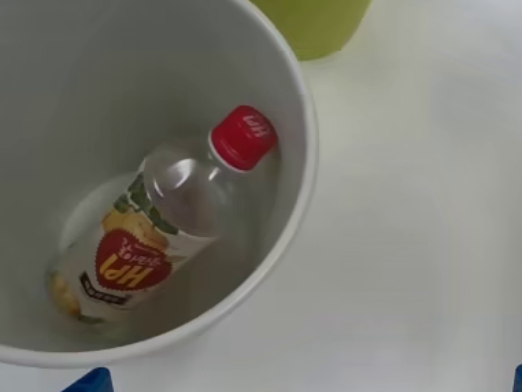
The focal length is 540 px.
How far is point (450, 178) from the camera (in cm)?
52.5
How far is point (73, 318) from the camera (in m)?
0.38
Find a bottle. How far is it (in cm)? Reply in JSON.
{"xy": [174, 203], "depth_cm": 30.9}
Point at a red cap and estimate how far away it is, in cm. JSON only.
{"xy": [243, 139], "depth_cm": 29.8}
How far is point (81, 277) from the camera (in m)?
0.36
